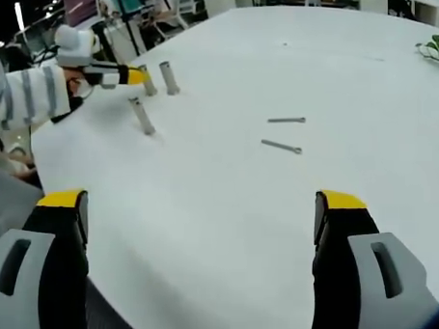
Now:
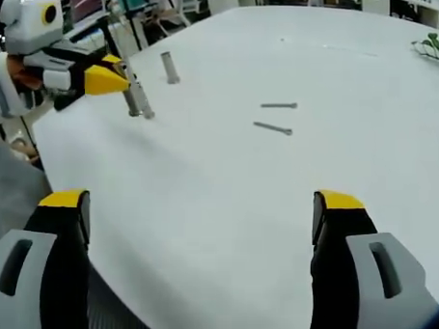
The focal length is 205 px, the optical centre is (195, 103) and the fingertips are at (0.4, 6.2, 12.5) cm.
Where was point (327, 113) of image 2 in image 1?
[336, 126]
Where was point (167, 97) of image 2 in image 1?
[168, 110]
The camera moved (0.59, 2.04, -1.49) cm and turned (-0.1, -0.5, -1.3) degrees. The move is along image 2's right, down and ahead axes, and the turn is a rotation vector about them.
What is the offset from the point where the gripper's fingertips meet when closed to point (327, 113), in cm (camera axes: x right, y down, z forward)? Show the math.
Match in image 1: (336, 126)
Lens distortion: too large to triangulate
Depth by eye ≈ 23.7 cm
Right of the camera ≈ 18.0 cm
Down from the camera ≈ 1.3 cm
Offset = (right, down, depth) − fingertips = (18.0, 1.3, 23.7) − (0.4, 6.2, 12.5) = (17.6, -4.9, 11.2) cm
Between the fingers? no
